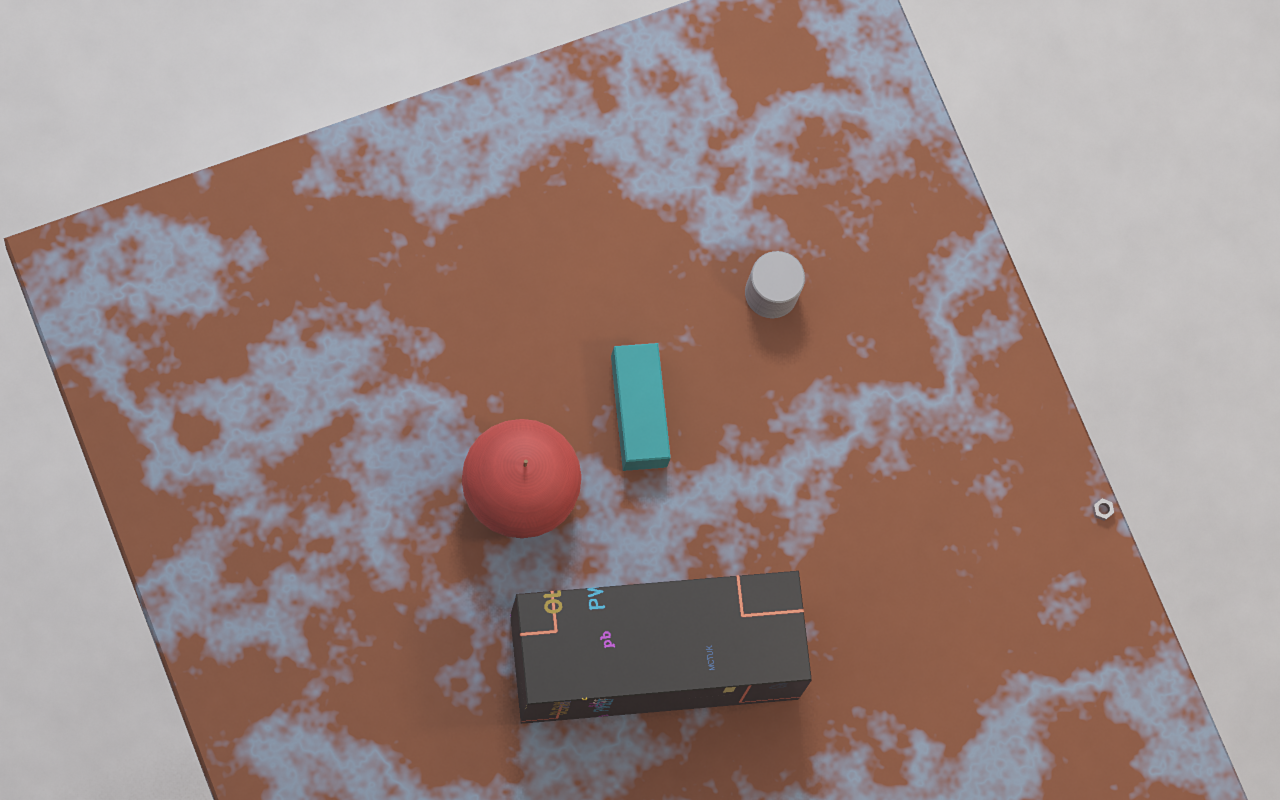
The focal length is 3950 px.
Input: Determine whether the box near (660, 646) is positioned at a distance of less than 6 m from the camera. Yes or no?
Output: Yes.
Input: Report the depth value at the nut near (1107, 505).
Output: About 2.77 m.
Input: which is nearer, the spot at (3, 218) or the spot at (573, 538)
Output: The spot at (573, 538).
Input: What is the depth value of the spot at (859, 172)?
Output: About 2.82 m.
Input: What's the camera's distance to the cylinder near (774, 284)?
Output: About 2.75 m.
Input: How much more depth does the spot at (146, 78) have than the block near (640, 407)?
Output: About 0.81 m.
